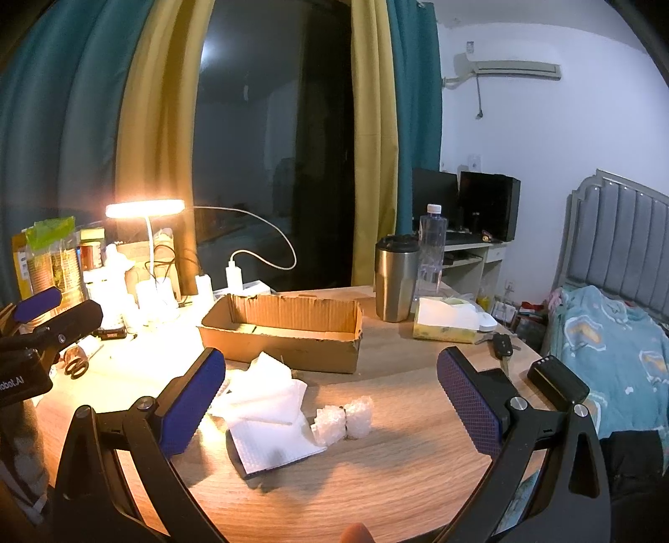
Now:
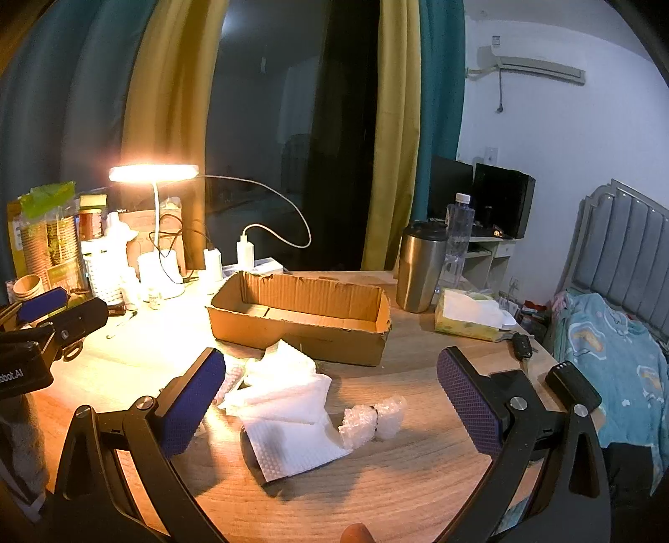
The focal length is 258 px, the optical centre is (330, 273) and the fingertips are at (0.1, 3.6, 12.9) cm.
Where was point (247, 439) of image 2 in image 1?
[231, 437]
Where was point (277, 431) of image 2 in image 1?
[257, 430]
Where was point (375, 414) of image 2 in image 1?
[343, 413]
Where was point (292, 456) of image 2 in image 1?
[269, 453]
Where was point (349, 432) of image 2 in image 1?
[319, 429]
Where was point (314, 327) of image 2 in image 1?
[290, 338]
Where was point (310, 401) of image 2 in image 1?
[286, 404]
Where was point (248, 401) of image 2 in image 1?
[231, 404]
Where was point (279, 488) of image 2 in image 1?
[259, 481]
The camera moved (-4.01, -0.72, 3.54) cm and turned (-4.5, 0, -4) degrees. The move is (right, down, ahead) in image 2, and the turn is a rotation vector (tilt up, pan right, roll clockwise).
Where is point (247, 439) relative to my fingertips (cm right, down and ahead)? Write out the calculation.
In image 1: (231, 437)
Lens distortion: too large to triangulate
Depth ≈ 20.4 cm
Right of the camera ≈ -8.0 cm
Down from the camera ≈ 16.2 cm
Offset = (right, down, depth) − fingertips = (-8.0, 16.2, 20.4) − (0.1, 3.6, 12.9) = (-8.1, 12.6, 7.5) cm
Would the fingertips close on that exact spot? no
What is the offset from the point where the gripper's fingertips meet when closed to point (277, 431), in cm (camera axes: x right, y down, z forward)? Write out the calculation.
In image 1: (257, 430)
Lens distortion: too large to triangulate
Depth ≈ 21.5 cm
Right of the camera ≈ -5.1 cm
Down from the camera ≈ 15.5 cm
Offset = (right, down, depth) − fingertips = (-5.1, 15.5, 21.5) − (0.1, 3.6, 12.9) = (-5.2, 11.9, 8.6) cm
Would the fingertips close on that exact spot? no
